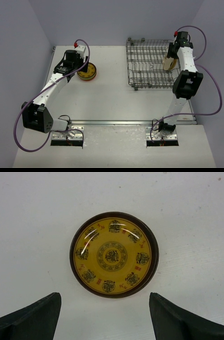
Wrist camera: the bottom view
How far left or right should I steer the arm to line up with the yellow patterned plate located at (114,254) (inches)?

Right 0.5 in

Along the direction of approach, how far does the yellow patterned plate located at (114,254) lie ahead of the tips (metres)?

0.144 m

